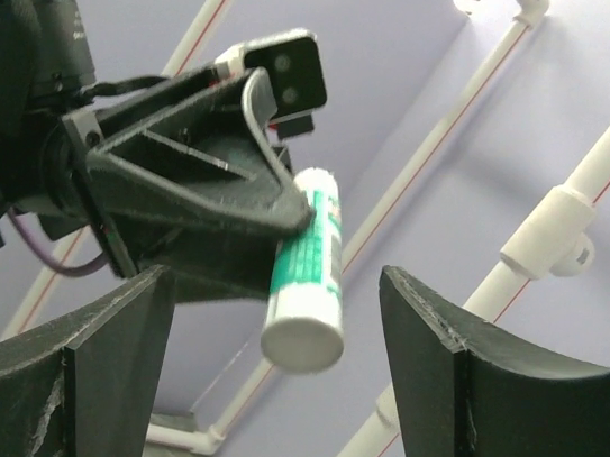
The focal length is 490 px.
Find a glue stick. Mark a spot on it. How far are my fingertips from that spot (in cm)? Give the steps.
Where the fingertips would meet: at (277, 279), depth: about 14.9 cm
Glue stick: at (302, 332), depth: about 11.1 cm
Forward = object depth - fingertip depth = 11.1 - 14.9 = -3.8 cm
Right of the fingertips: about 0.7 cm
Down from the fingertips: about 0.8 cm
Total distance = sqrt(forward^2 + right^2 + down^2) = sqrt((-3.8)^2 + 0.7^2 + 0.8^2) = 3.9 cm
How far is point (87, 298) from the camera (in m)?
0.725
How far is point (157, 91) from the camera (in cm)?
20.4
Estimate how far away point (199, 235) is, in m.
0.172
